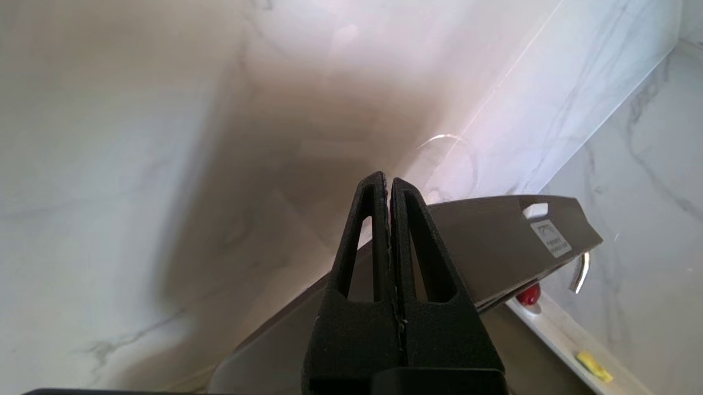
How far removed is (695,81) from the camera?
722 mm

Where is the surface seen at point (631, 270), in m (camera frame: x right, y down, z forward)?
(0.589, 0.154, 0.814)

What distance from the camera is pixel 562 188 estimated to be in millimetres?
872

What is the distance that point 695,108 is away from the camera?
72.8cm

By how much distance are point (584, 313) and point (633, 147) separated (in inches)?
14.85

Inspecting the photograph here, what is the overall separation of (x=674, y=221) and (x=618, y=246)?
0.350ft

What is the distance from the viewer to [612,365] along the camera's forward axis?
32.61 inches

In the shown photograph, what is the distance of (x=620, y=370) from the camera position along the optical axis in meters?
0.824

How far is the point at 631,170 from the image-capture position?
2.615 ft

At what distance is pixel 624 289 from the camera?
0.823 m

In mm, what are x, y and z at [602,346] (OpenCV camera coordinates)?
(562, 334, 861)

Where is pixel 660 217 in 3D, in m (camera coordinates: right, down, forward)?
(0.621, 0.041, 0.780)

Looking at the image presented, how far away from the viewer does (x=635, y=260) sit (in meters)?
0.809

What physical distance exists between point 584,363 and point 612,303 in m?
0.144

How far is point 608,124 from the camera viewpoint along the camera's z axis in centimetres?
81.0
